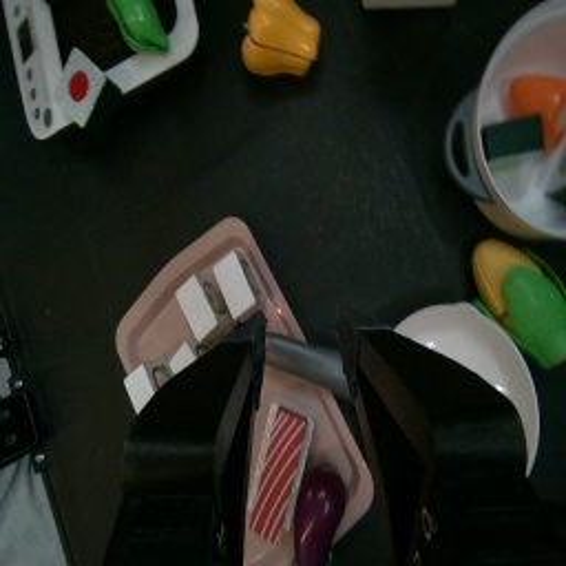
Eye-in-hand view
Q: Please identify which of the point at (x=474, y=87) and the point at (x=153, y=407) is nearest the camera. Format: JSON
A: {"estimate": "point at (x=153, y=407)"}
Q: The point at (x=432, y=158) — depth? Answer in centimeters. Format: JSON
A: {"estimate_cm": 28.4}
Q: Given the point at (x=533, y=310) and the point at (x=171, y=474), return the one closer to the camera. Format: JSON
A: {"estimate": "point at (x=171, y=474)"}
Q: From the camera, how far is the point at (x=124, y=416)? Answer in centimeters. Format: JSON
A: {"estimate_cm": 32.2}
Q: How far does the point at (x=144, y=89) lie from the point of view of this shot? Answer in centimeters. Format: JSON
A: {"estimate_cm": 30.5}
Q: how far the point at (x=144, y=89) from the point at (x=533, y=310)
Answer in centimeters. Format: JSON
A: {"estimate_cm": 33.3}
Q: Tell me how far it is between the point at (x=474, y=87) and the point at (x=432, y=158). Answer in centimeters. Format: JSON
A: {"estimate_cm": 5.5}
